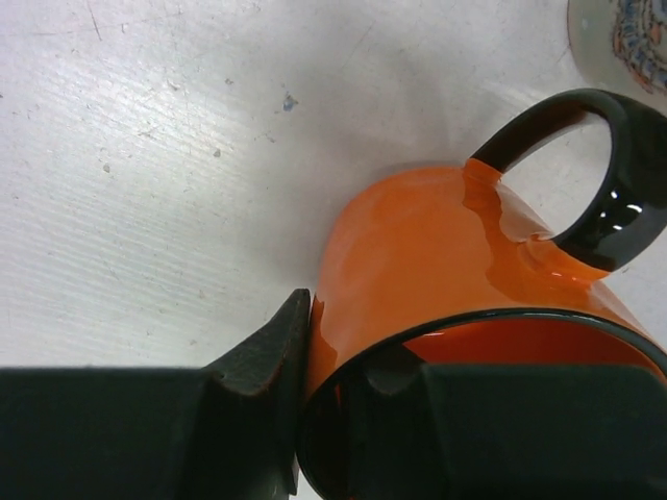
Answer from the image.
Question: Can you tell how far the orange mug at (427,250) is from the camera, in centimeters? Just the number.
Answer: 9.4

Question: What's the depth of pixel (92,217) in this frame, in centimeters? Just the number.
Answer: 15.3

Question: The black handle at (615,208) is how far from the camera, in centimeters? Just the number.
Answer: 7.4

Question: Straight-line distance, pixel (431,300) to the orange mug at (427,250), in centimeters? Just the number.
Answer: 1.8

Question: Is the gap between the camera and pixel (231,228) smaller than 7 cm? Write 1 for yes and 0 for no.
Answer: 0

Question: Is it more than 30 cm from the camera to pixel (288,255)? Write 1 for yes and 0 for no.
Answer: 0

